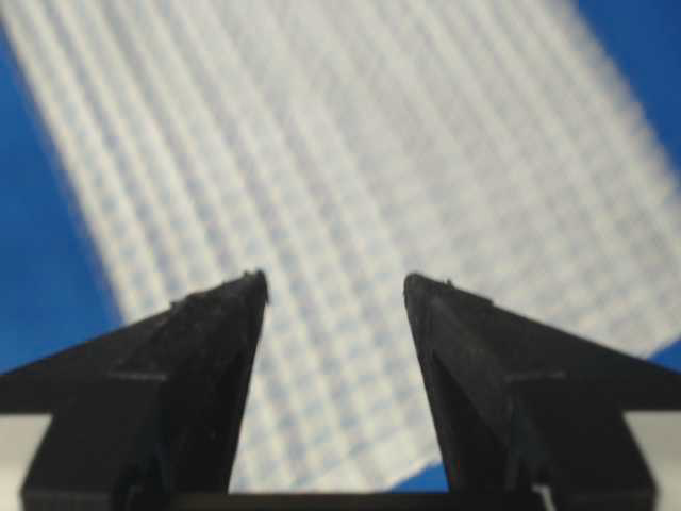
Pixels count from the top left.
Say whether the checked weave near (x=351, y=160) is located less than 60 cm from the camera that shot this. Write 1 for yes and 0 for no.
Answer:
1
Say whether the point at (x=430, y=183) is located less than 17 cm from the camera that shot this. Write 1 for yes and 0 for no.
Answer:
0
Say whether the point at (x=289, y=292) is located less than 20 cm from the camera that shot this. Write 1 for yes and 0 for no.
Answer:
0
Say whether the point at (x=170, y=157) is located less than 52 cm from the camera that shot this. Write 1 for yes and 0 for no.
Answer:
1
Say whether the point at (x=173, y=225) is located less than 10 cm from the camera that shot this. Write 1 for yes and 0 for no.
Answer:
0
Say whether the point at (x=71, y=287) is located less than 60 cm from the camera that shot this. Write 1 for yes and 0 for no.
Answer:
1
